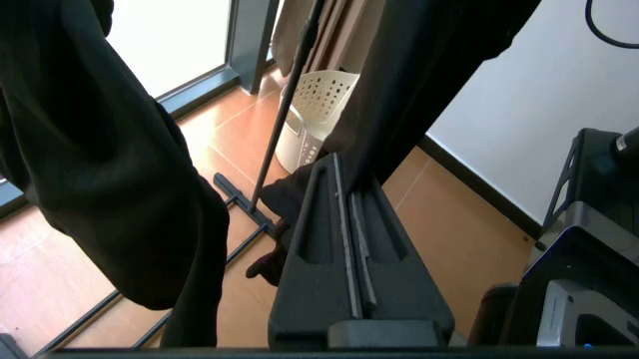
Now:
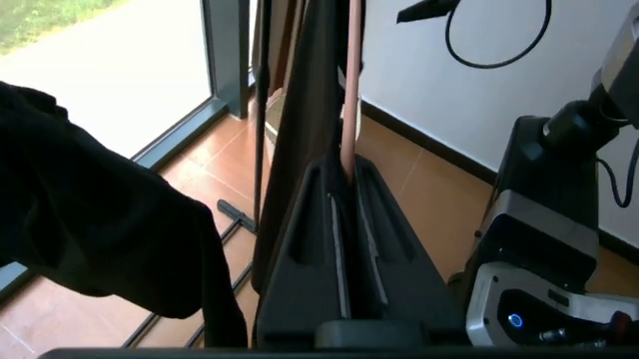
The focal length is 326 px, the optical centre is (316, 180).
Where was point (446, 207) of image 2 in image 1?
[448, 221]
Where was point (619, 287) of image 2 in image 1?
hidden
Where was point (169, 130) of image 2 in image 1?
[173, 90]
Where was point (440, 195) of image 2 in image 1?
[443, 208]
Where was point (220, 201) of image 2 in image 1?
[217, 175]
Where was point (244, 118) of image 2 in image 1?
[254, 93]
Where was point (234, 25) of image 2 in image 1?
out of view
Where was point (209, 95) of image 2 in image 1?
[222, 62]
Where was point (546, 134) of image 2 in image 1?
[621, 148]
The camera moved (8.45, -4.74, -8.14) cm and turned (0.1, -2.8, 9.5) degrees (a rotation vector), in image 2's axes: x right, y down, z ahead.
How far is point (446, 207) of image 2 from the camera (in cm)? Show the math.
Same point in image 1: (448, 221)
Lens distortion: small
With the camera's turn undone = (448, 221) rotated by (-0.1, 2.8, -9.5) degrees = (472, 198)
Shift in x = 472 − 446 = 26 px
Pixels from centre = 472 − 316 = 156 px
Depth = (focal length × move right − pixels from centre × move ahead) ÷ shift = (326 × 8.45 − 156 × (-8.14)) ÷ 26 = (2754.7 − (-1269.84)) ÷ 26 = 4024.54 ÷ 26 = 154.8 cm
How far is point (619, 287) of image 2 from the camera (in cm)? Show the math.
Same point in image 1: hidden, so can't triangulate
Depth ≈ 146.2 cm
